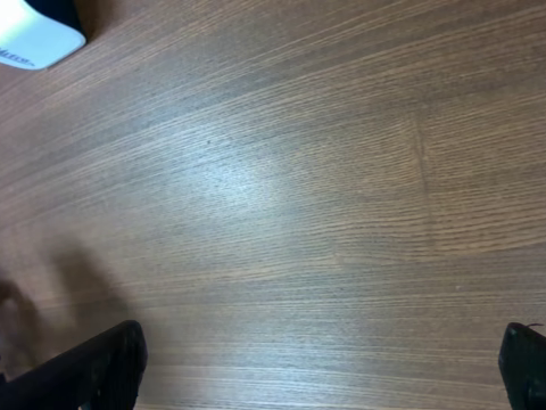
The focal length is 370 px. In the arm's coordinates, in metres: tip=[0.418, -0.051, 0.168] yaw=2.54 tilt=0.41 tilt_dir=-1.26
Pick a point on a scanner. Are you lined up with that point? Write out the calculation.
Scanner: at (25, 35)
Where the gripper would land: (407, 211)
Error right in the image ≈ -0.315 m
Error up in the image ≈ 0.133 m
Image right, in the arm's axes = (cos(yaw), sin(yaw)) = (cos(2.54), sin(2.54)) = (-0.824, 0.566)
Image up, in the arm's axes = (-sin(yaw), cos(yaw)) = (-0.566, -0.824)
Move = error right * image right + error up * image up = -0.315 * (-0.824, 0.566) + 0.133 * (-0.566, -0.824) = (0.184, -0.288) m
Goal = tip + move = (0.418, -0.051) + (0.184, -0.288) = (0.602, -0.339) m
Distance to move = sqrt(0.184^2 + (-0.288)^2) = 0.342 m
Lined up (within 0.02 m)? 0.342 >= 0.02, so no
